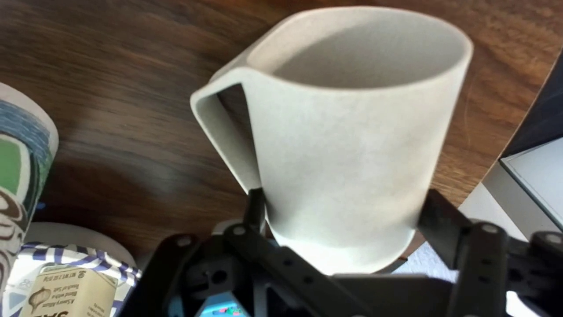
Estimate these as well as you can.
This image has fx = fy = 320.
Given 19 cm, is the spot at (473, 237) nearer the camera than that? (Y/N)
Y.
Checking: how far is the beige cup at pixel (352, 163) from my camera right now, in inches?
Estimated at 4.2 in.
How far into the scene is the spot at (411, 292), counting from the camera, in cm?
About 9.0 cm.
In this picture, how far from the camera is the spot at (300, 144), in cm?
Estimated at 10.6 cm.
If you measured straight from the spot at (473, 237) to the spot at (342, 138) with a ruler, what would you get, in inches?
About 2.4 in, straight-line.
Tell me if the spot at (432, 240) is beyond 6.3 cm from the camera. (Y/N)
Y.
